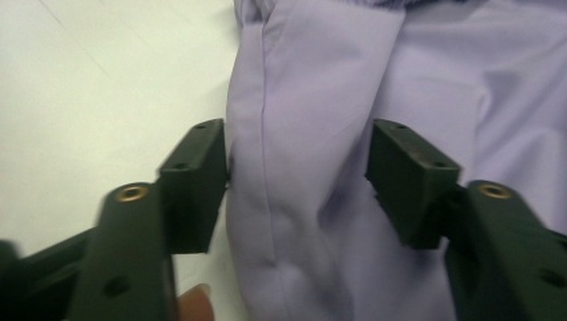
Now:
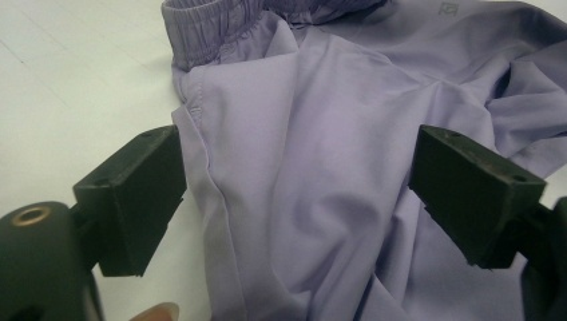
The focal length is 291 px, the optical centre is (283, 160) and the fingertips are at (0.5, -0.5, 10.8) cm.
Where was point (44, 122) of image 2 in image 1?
[83, 94]
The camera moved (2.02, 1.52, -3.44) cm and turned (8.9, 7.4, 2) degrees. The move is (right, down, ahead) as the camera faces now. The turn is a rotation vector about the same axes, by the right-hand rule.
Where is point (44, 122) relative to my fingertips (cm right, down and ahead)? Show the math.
In image 1: (83, 94)
Lens distortion: small
Without the rotation = (83, 94) rotated by (-8.9, -7.4, -2) degrees = (26, 144)
Disparity in y = 144 - 122 = 22 px
Pixels from centre = 144 - 160 = -16 px
Depth = (focal length * move down - pixels from centre * move ahead) / disparity = (291 * 1.52 - (-16) * (-3.44)) / 22 = (442.32 - 55.04) / 22 = 387.28 / 22 = 17.6 cm
Right of the camera = (x - centre x) * depth / focal length = (44 - 283) * 17.6 / 291 = -14.5 cm
Down from the camera = (y - centre y) * depth / focal length = (122 - 160) * 17.6 / 291 = -2.3 cm
Offset = (right, down, depth) - fingertips = (-14.5, -2.3, 17.6) - (0.5, -0.5, 10.8) = (-15.0, -1.8, 6.8) cm
Is that point where the fingertips would close? no
